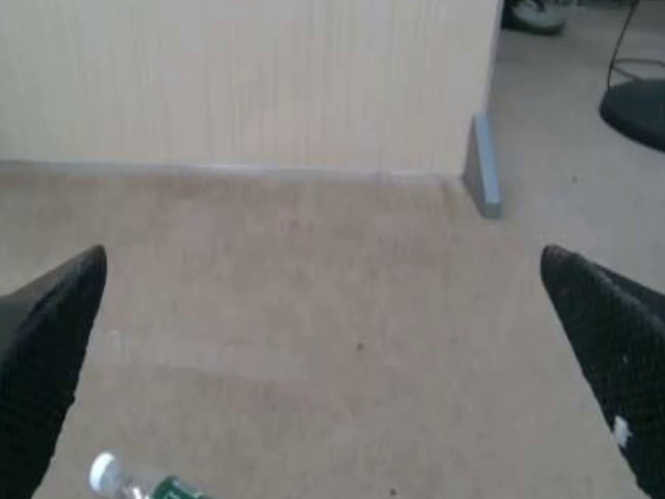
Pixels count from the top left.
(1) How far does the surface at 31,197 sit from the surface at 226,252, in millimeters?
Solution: approx 445 millimeters
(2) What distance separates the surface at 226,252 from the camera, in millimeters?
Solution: The surface at 226,252 sits about 842 millimeters away.
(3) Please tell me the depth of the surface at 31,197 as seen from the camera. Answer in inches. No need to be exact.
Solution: I'd say 37 inches.
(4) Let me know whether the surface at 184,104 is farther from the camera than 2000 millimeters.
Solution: no
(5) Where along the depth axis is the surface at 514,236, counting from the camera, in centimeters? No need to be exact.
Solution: It's roughly 93 centimeters from the lens.
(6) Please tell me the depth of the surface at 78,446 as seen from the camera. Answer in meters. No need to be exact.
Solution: 0.53 meters.
